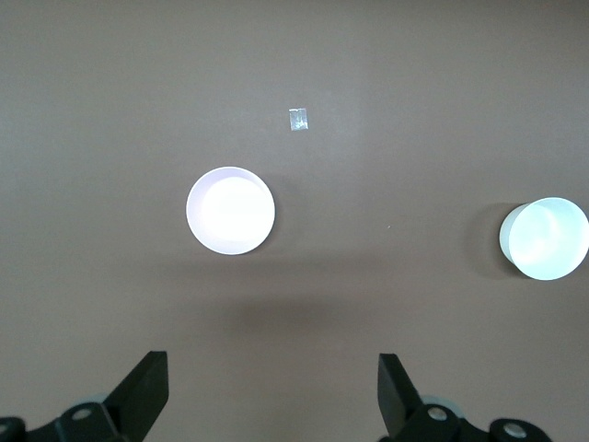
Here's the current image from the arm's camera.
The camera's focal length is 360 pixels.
Quick check: width of the pink bowl at 230,211?
A) 27 centimetres
B) 6 centimetres
C) 12 centimetres
Answer: C) 12 centimetres
Find the real distance, not the image one, between the pink bowl at 230,211 and the white bowl at 546,238.
A) 29 centimetres
B) 18 centimetres
C) 78 centimetres
D) 48 centimetres
Answer: D) 48 centimetres
how far away is the white bowl at 546,238 from the camera in this shot
A) 109 centimetres
B) 37 centimetres
C) 76 centimetres
D) 53 centimetres
Answer: D) 53 centimetres
